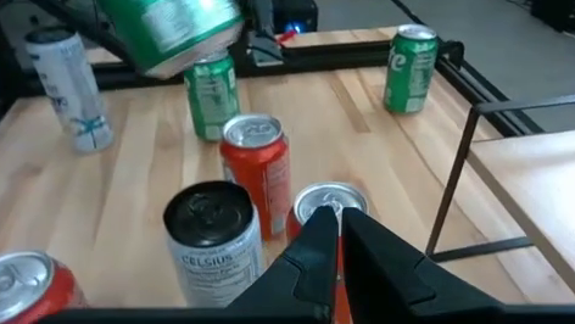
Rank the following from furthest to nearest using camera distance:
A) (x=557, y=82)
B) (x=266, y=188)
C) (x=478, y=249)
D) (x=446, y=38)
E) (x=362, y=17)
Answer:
(x=362, y=17), (x=446, y=38), (x=557, y=82), (x=478, y=249), (x=266, y=188)

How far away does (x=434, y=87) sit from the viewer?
677mm

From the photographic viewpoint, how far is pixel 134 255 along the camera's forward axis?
413 millimetres

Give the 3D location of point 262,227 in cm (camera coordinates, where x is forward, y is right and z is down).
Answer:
(40.7, -2.5, 6.6)

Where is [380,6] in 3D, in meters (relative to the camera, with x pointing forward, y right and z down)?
(3.455, 0.825, -1.372)

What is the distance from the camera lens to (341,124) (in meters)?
0.590

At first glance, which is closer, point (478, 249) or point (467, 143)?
point (467, 143)

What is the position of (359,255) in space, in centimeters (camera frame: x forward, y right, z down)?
(8.1, 1.5, 1.9)

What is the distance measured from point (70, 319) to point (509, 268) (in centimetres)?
43.2

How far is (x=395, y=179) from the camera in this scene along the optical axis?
0.492m

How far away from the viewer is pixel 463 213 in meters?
0.443

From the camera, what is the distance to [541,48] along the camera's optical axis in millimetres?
2780

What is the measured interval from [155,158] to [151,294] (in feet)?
0.692

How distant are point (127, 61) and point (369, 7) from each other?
3.144 meters

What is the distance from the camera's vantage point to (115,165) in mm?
530

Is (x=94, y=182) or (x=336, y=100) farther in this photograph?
(x=336, y=100)

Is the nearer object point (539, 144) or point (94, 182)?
point (539, 144)

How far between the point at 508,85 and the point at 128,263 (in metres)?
2.554

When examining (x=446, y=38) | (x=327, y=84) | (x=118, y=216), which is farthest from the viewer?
(x=446, y=38)

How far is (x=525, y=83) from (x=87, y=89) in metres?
2.595

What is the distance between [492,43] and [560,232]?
10.268 feet

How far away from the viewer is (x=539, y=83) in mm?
2383

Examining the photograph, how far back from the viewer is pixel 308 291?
2.47 inches
